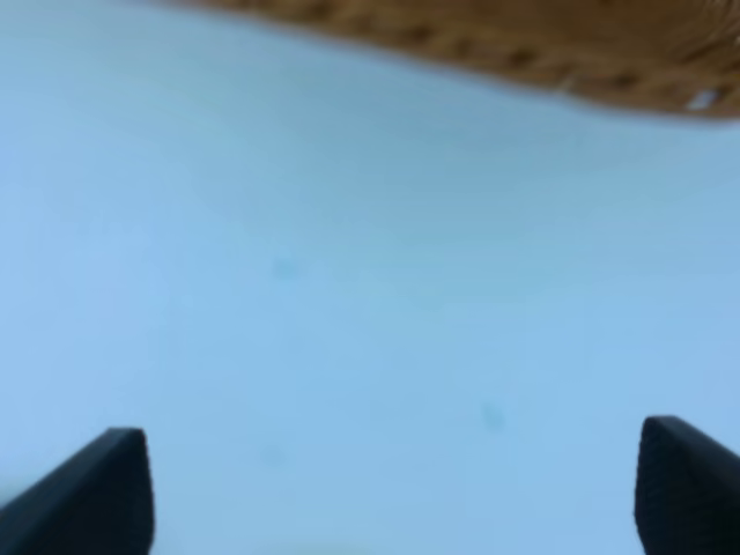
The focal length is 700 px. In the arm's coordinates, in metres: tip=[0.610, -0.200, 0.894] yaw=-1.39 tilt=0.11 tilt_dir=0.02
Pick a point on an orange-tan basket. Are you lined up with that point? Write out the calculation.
Orange-tan basket: pixel (645, 54)
Going straight down, the gripper lands at: (357, 235)
Gap right in the image ≈ 0.095 m
Gap up in the image ≈ 0.068 m
Image right, in the arm's axes = (cos(yaw), sin(yaw)) = (cos(-1.39), sin(-1.39)) = (0.180, -0.984)
Image up, in the arm's axes = (-sin(yaw), cos(yaw)) = (0.984, 0.180)
Move = gap right × image right + gap up × image up = 0.095 × (0.180, -0.984) + 0.068 × (0.984, 0.180) = (0.084, -0.081) m
Target = tip + move = (0.610, -0.200) + (0.084, -0.081) = (0.694, -0.281) m
Length of the move = √(0.084² + (-0.081)²) = 0.117 m
Lined up (within 0.02 m)? 0.117 ≥ 0.02, so no
